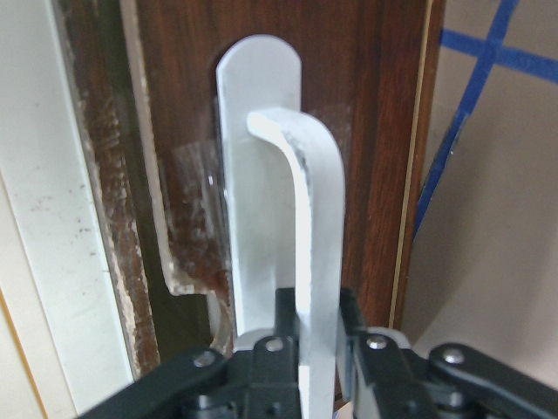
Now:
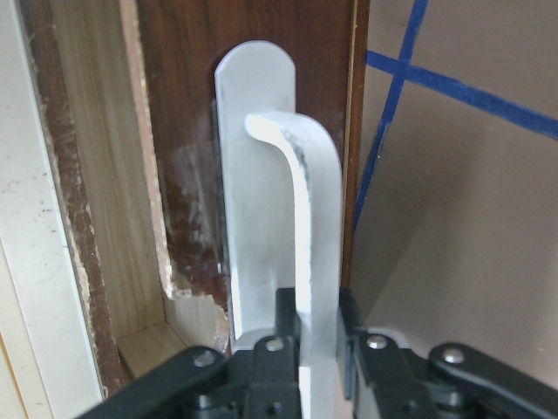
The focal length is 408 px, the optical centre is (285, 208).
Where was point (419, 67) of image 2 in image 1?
[515, 49]
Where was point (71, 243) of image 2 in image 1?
[113, 269]
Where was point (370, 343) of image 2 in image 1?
on the gripper
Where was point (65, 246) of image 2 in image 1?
[106, 271]
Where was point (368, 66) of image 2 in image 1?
[444, 48]
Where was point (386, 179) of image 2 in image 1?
[460, 179]
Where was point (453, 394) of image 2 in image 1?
on the gripper
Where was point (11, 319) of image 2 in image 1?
[45, 358]
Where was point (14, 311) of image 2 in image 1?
[48, 349]
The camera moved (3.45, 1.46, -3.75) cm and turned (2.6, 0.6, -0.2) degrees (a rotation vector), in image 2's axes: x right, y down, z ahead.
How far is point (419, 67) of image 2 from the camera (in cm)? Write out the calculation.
In image 1: (515, 49)
Lens distortion: small
With the camera's turn undone = (515, 49) rotated by (-2.6, -0.6, 0.2) degrees = (506, 72)
Disparity in x = 506 − 419 = 87 px
Pixels from centre = 506 − 285 = 221 px
Depth = (focal length × move right − pixels from centre × move ahead) ÷ disparity = (408 × 3.45 − 221 × (-3.75)) ÷ 87 = (1407.6 − (-828.75)) ÷ 87 = 2236.35 ÷ 87 = 25.7 cm
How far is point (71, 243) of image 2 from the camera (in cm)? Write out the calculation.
In image 1: (113, 269)
Lens distortion: small
With the camera's turn undone = (113, 269) rotated by (-2.6, -0.6, 0.2) degrees = (106, 288)
Disparity in y = 288 − 243 = 45 px
Pixels from centre = 288 − 208 = 80 px
Depth = (focal length × move down − pixels from centre × move ahead) ÷ disparity = (408 × 1.46 − 80 × (-3.75)) ÷ 45 = (595.68 − (-300)) ÷ 45 = 895.68 ÷ 45 = 19.9 cm
